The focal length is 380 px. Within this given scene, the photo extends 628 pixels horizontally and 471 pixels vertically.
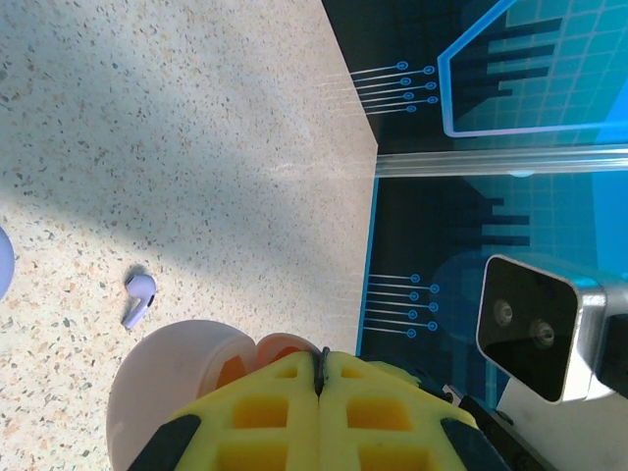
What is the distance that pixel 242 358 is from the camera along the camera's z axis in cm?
9.9

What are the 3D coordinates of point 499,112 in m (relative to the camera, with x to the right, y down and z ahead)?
(0.328, -0.216, 0.669)

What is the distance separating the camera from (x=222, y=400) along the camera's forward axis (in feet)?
0.222

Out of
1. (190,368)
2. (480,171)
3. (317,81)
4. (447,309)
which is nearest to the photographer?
(190,368)

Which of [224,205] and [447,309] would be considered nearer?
[224,205]

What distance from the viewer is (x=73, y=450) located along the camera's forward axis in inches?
7.80

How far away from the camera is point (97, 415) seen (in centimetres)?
21.0

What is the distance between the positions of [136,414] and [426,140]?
78.3 centimetres

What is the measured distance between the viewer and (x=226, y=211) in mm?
320

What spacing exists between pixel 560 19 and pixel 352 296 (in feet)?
1.638

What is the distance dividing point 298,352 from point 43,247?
0.160m

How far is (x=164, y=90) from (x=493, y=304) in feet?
0.766

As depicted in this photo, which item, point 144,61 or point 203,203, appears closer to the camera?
point 144,61

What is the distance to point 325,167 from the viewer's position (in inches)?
21.12

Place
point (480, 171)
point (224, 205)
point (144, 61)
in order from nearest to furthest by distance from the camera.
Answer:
point (144, 61)
point (224, 205)
point (480, 171)

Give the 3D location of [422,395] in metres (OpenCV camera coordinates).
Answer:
(0.020, 0.029, 0.069)

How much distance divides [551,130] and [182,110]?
684mm

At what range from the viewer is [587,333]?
109 mm

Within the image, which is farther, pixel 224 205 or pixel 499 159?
pixel 499 159

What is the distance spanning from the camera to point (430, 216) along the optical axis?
0.812 m

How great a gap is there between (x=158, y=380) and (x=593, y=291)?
4.73 inches

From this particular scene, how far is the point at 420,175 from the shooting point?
840 mm

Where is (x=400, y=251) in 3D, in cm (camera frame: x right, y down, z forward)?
(18.4, 3.5, 80.9)
